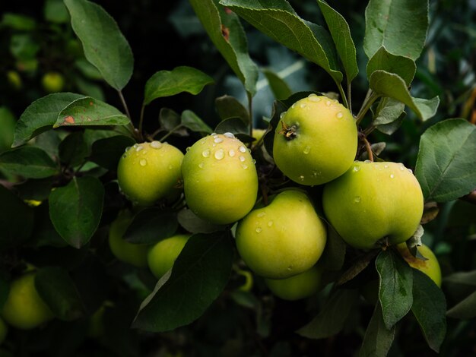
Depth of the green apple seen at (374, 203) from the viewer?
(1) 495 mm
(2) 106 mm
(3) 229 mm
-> (1)
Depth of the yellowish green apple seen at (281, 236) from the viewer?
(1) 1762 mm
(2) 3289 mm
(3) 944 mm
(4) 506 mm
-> (4)
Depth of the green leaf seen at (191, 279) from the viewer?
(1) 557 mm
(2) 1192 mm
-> (1)
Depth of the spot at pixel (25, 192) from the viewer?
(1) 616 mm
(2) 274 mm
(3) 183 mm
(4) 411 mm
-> (1)
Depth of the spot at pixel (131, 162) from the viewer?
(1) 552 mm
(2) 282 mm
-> (1)
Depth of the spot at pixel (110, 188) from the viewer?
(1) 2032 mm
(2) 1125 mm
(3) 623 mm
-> (3)
